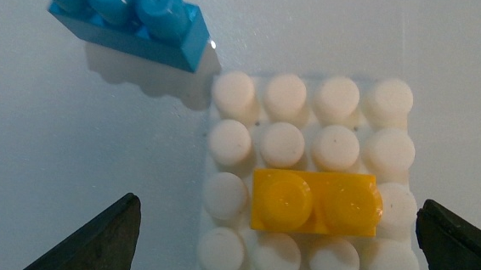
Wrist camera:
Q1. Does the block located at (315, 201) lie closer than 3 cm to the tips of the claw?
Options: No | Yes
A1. No

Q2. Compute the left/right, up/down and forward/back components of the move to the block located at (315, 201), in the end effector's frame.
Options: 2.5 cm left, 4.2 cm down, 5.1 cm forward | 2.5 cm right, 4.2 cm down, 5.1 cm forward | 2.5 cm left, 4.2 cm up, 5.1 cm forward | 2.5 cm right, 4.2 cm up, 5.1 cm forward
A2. 2.5 cm right, 4.2 cm down, 5.1 cm forward

